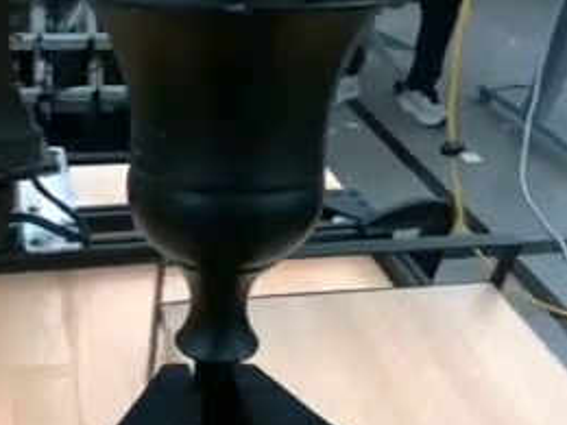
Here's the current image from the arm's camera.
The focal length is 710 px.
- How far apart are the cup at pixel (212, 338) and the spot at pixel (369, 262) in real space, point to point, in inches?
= 24
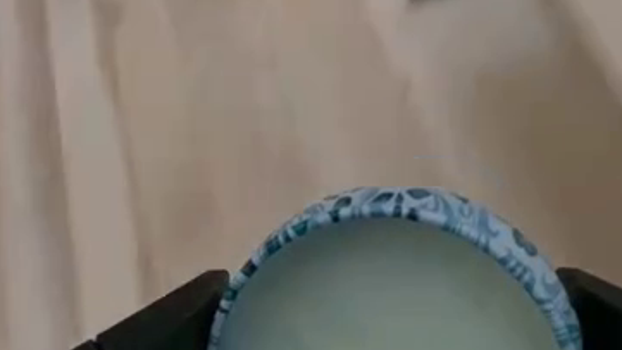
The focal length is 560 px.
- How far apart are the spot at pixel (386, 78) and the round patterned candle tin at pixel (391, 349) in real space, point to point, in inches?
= 12
